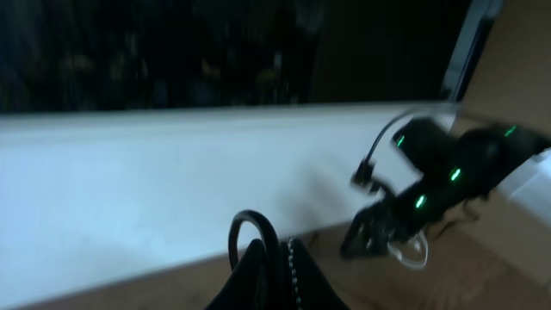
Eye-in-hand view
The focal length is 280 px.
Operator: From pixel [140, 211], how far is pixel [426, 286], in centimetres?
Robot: 72.4 cm.
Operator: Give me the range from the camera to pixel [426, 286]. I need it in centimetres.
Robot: 72.3 cm.
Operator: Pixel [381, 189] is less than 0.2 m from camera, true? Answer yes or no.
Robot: No.
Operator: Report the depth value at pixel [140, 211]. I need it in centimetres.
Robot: 57.7 cm.
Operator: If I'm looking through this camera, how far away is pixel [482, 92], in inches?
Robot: 33.4 in.
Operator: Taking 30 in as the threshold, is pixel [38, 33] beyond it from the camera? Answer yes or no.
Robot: No.
